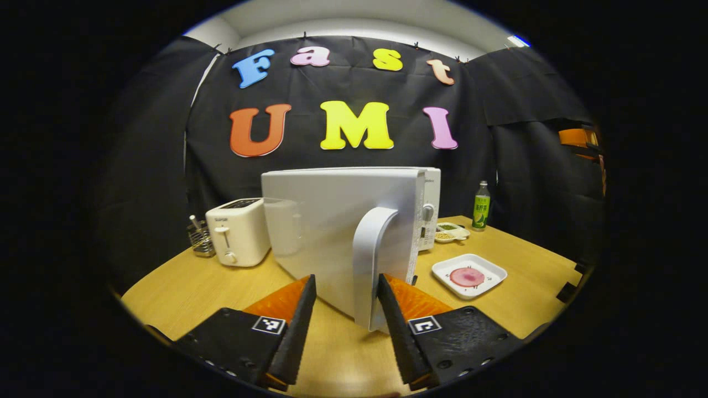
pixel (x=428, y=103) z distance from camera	30 in
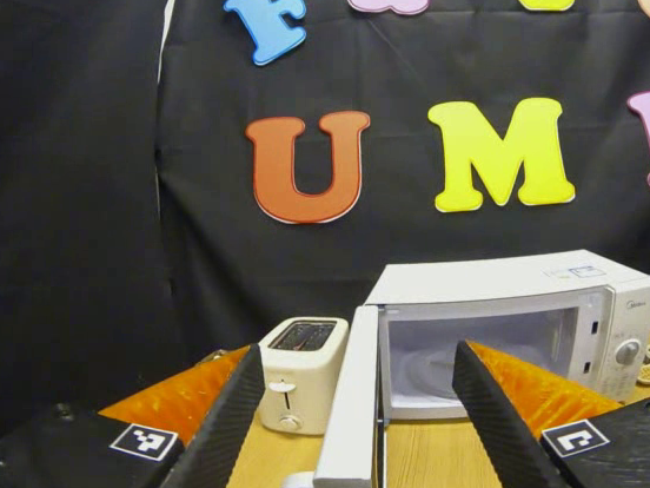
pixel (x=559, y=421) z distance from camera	3 in
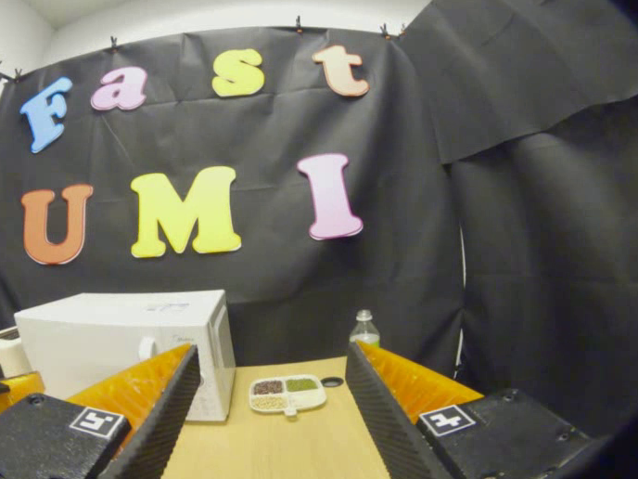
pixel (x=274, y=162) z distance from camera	34 in
